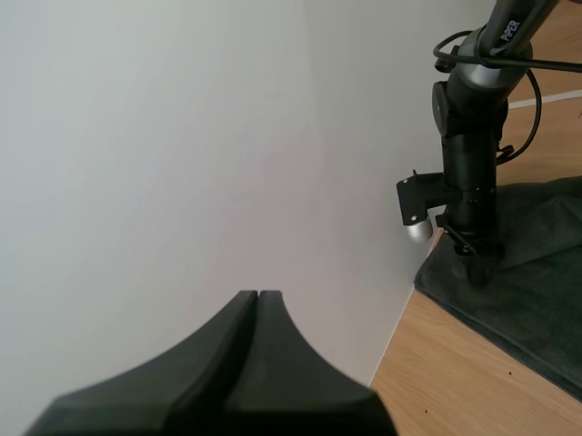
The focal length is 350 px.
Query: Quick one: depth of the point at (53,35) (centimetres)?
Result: Approx. 34.9 centimeters.
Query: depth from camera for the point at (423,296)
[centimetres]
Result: Approx. 58.3 centimeters.
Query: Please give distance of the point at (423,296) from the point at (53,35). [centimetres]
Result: Approx. 59.7 centimeters.
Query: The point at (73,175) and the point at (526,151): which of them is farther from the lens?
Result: The point at (526,151).
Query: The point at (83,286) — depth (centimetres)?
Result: Approx. 39.3 centimeters.
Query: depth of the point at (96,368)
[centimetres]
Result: Approx. 41.1 centimeters.
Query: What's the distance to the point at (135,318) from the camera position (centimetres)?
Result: Approx. 42.2 centimeters.
